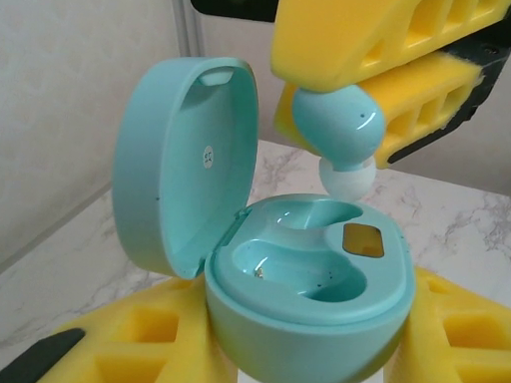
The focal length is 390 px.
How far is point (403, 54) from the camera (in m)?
0.083
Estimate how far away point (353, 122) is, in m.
0.073
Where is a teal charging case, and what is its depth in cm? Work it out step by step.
Position in the image: (308, 302)
Opposite edges: (129, 99), (380, 367)
Span in the image = √((380 - 129)² + (367 - 99)²) = 367 px
Real span ≈ 5.9 cm
Distance from the camera = focal length · real span / span in the image = 390 · 5.9 / 367 = 6.3 cm
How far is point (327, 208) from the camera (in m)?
0.104
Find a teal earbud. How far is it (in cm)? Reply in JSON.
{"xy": [338, 128], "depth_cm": 7.4}
